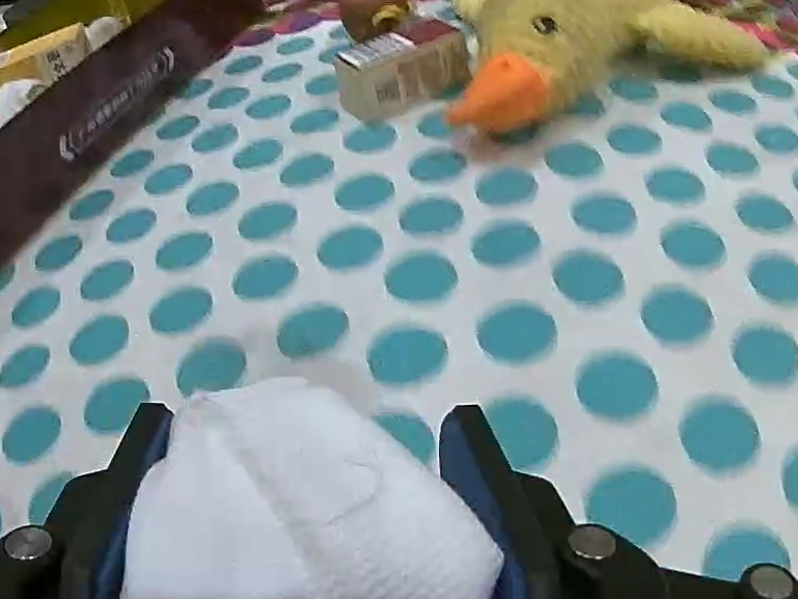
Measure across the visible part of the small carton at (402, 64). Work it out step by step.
True size: about 3.7 cm
Edges: (390, 32), (417, 104)
Size in pixels = sqrt((417 - 390)^2 + (104 - 32)^2) = 77 px
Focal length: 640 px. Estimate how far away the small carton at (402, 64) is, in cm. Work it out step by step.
Distance from the camera = focal length * true size / size in pixels = 640 * 3.7 / 77 = 30.8 cm
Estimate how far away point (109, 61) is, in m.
0.319
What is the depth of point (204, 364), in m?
0.209
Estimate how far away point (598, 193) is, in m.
0.226
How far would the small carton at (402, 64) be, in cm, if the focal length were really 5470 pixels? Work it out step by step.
Distance from the camera = focal length * true size / size in pixels = 5470 * 3.7 / 77 = 262.8 cm
